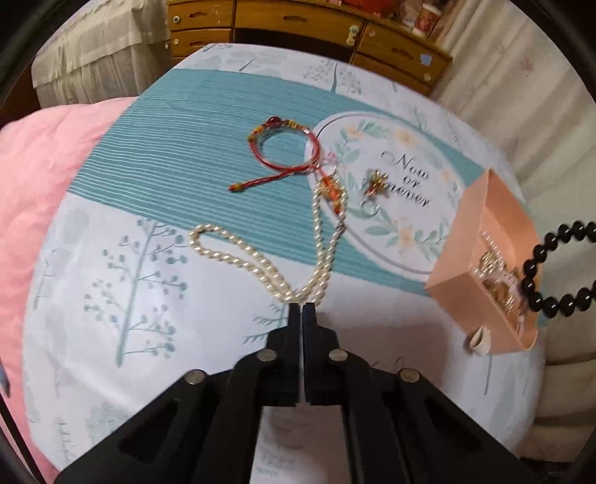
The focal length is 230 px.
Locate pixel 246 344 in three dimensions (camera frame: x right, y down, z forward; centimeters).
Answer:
(-3.1, 5.5, 12.8)

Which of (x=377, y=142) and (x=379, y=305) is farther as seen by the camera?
(x=377, y=142)

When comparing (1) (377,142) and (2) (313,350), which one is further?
(1) (377,142)

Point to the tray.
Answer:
(495,220)

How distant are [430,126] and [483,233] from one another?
0.175 m

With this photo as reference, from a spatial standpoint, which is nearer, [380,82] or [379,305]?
[379,305]

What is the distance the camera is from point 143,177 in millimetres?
153

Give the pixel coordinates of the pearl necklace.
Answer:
[261,261]

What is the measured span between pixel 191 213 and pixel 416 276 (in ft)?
0.579

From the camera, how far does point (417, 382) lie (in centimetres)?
6.1

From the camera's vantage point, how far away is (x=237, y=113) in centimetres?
19.4

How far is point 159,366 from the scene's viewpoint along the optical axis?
0.367 feet

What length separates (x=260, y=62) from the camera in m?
0.245

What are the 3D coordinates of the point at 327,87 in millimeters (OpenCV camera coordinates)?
(39, -213, 239)

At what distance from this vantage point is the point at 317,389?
0.067 metres

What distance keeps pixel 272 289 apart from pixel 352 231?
73 millimetres

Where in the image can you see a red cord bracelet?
(285,149)

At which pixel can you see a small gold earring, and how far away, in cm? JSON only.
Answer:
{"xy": [376, 182], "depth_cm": 17.2}

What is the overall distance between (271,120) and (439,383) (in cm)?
27.0

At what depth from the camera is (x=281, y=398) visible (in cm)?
6.6

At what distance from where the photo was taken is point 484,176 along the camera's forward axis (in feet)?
0.584
